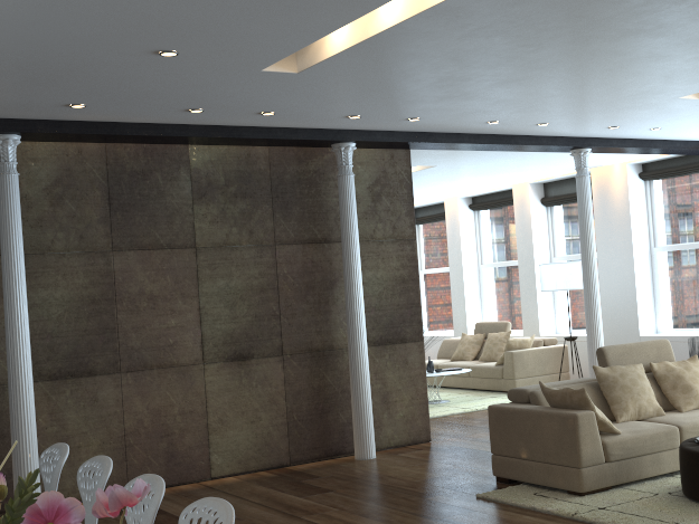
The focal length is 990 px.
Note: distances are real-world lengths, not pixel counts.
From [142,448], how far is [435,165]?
5.39 meters

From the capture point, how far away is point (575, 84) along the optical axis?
24.7 feet

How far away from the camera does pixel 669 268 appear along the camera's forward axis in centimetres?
1303

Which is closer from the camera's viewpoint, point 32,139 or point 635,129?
point 32,139

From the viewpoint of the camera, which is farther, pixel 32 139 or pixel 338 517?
pixel 32 139

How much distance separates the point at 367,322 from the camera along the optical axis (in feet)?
31.0

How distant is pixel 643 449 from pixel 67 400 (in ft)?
14.7

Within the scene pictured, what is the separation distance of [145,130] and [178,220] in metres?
0.90

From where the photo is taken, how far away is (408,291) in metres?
9.71

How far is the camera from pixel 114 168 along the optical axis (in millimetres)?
8351

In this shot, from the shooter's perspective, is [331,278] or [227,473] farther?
[331,278]

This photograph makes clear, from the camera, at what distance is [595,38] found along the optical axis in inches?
241

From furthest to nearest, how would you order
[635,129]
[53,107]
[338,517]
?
[635,129] → [53,107] → [338,517]

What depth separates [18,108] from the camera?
7.22m

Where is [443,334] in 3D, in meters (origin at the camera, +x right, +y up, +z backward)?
(1.67, -1.29, -17.48)

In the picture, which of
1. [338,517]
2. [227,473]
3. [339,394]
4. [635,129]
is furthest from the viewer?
[635,129]

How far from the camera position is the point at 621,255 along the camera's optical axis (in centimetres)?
1333

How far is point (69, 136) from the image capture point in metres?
7.90

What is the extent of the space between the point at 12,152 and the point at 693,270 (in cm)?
866

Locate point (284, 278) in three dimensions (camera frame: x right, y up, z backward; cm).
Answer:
(-58, -15, -905)

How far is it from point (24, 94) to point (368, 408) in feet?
13.4

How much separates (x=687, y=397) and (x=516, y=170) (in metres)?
5.87

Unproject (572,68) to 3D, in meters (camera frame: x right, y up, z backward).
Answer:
(1.58, 1.37, -6.97)
